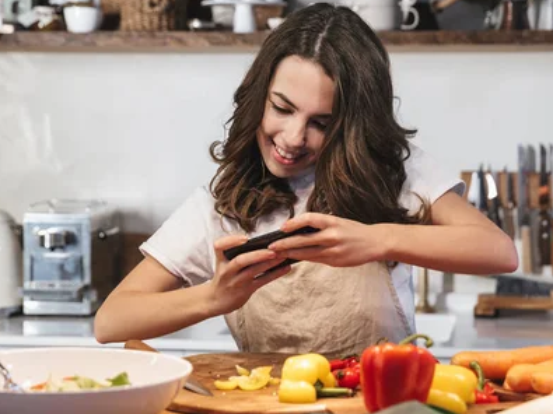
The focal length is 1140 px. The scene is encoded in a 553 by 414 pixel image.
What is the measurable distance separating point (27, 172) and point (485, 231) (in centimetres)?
220

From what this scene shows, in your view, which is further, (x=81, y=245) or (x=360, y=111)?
(x=81, y=245)

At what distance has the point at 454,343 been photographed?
3188mm

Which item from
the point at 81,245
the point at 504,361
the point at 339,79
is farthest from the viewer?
the point at 81,245

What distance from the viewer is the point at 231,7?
12.1ft

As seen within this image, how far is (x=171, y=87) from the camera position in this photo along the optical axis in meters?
3.89

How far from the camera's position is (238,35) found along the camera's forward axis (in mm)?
3590

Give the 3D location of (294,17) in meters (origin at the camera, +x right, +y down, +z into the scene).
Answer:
(0.04, -0.39, 2.31)

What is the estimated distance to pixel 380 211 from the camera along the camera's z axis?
2.26 m

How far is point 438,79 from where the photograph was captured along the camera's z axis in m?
3.75

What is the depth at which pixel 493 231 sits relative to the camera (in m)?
2.20

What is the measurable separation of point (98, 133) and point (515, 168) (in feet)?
4.66

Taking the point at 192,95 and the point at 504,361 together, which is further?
the point at 192,95

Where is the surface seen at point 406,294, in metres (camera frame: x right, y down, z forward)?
(0.28, 0.19, 2.45)

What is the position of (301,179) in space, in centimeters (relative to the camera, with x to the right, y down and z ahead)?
(5, -6, 244)

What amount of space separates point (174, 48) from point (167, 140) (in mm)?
324

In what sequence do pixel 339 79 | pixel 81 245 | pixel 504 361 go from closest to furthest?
pixel 504 361
pixel 339 79
pixel 81 245

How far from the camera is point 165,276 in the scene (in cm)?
234

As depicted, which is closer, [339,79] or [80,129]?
[339,79]

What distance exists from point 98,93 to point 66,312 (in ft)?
2.63

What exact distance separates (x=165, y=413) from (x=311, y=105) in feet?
2.48

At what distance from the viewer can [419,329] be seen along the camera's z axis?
3.55m

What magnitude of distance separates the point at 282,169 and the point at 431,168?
34 cm
